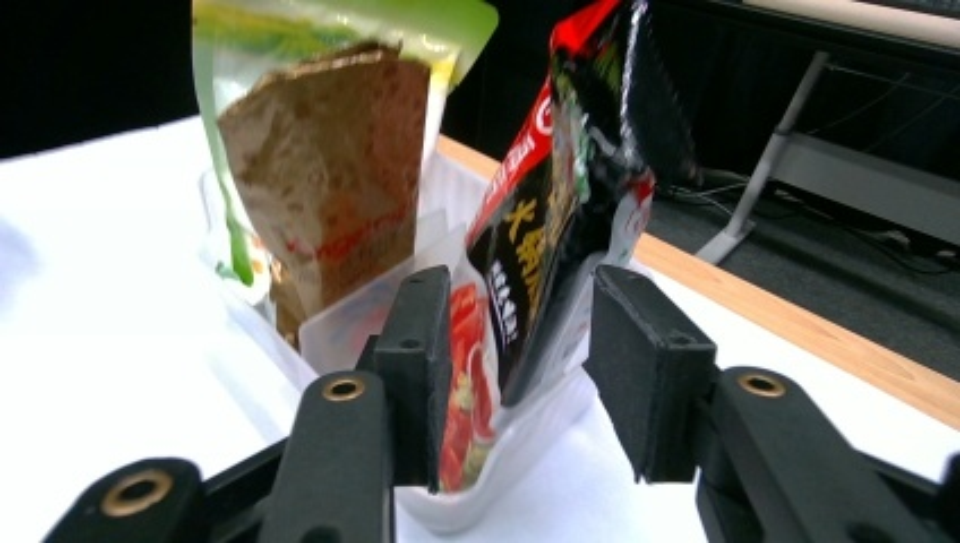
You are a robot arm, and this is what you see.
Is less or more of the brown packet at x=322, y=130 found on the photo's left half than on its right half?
more
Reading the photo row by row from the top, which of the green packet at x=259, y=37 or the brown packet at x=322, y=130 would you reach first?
the green packet
